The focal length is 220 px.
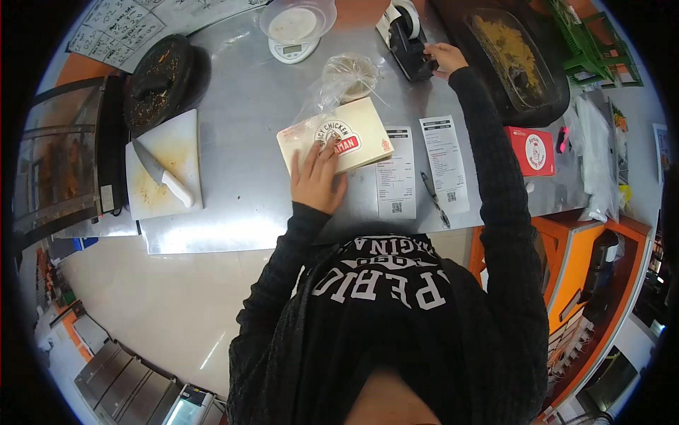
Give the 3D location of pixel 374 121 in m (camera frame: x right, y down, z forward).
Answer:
(0.048, -0.165, 0.342)

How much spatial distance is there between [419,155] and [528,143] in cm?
28.0

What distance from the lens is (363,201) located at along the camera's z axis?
437 millimetres

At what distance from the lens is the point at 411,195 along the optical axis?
0.432 metres

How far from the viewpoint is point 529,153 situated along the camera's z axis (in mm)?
344

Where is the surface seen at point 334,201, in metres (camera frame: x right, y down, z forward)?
(-0.020, -0.028, 0.354)

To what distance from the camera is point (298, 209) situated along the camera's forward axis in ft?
1.184

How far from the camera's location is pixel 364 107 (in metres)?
0.340

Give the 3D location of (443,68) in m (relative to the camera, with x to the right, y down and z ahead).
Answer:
(0.157, -0.241, 0.262)

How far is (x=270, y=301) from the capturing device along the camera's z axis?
31.2 cm

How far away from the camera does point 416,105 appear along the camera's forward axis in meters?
0.453

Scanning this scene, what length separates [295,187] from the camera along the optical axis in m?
0.340

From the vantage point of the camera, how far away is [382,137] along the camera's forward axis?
345 millimetres

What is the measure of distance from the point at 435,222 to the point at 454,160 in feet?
0.460

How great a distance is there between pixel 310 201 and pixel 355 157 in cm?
10.3
